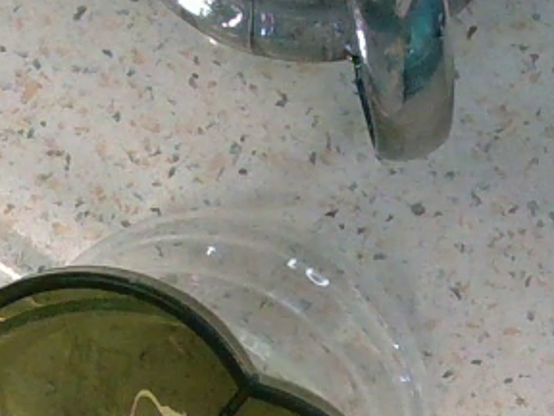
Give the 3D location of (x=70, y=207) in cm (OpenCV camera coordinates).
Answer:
(-5.6, 0.0, 21.1)

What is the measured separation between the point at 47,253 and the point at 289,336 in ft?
0.229

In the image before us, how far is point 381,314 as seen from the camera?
0.656 ft

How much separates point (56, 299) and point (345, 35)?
0.098 meters

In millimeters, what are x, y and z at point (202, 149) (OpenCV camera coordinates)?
(-19, -15, 208)

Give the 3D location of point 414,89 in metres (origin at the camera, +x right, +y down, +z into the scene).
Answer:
(0.024, -0.020, 0.131)

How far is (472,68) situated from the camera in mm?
201

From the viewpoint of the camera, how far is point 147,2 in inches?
8.32

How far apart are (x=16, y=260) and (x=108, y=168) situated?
36mm

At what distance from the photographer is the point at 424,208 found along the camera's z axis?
200mm

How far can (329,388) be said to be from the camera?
202mm

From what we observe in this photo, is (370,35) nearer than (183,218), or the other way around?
(370,35)

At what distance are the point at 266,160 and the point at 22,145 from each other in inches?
2.62

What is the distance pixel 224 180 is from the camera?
20.6 centimetres

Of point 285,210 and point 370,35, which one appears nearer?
point 370,35

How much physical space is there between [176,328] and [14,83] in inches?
5.27

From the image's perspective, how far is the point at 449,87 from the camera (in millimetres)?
134

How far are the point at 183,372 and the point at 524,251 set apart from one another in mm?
123

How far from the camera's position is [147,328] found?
104mm

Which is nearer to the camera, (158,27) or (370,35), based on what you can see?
(370,35)

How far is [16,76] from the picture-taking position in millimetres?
214
